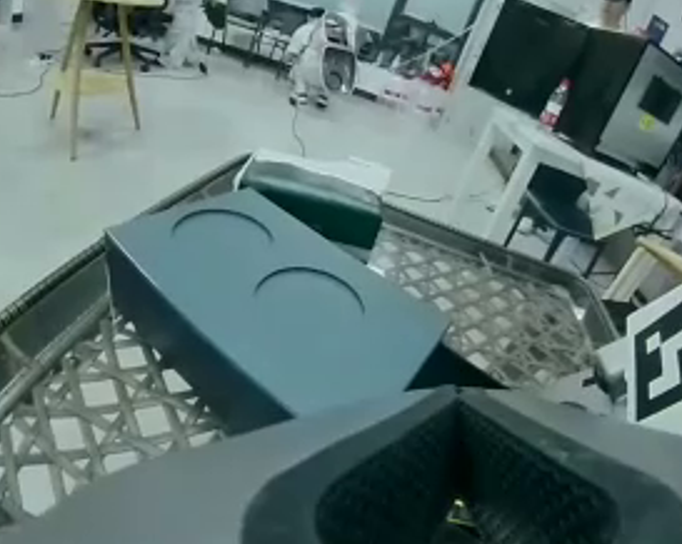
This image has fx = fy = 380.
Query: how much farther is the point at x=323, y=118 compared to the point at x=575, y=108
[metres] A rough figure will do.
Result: 1.9 m
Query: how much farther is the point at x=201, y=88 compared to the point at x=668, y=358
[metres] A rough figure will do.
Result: 2.7 m
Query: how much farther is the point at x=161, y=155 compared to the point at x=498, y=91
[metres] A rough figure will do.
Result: 0.4 m
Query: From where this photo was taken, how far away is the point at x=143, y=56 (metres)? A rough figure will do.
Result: 2.9 m
